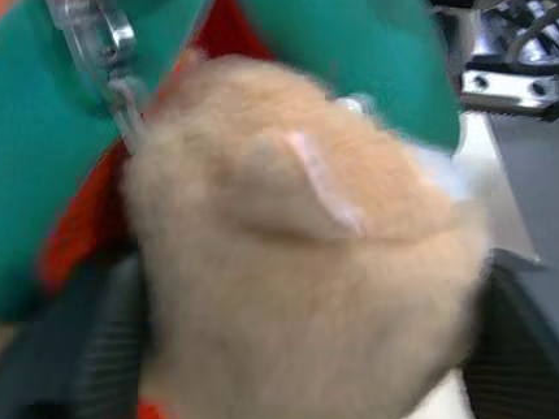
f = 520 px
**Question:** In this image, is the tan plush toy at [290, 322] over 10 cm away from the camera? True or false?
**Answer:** False

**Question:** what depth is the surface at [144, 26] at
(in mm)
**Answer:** 73 mm

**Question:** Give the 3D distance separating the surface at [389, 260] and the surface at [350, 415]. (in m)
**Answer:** 0.02 m

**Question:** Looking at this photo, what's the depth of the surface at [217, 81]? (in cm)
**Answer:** 8 cm

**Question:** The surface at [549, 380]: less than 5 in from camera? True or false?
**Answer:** True

